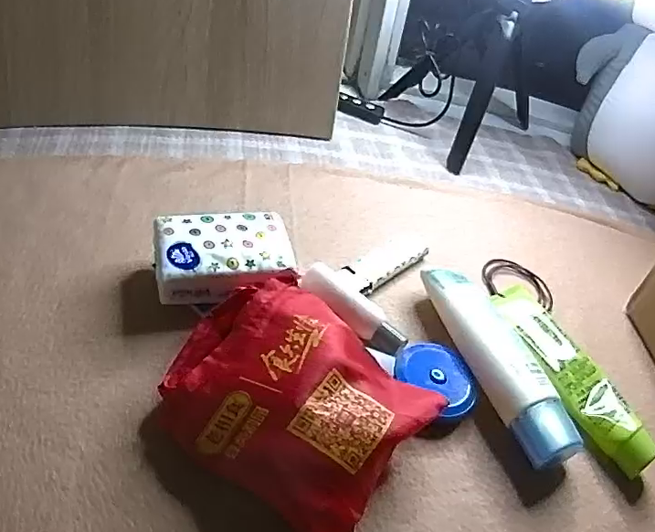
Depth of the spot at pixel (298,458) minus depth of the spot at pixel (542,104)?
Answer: -0.431 metres
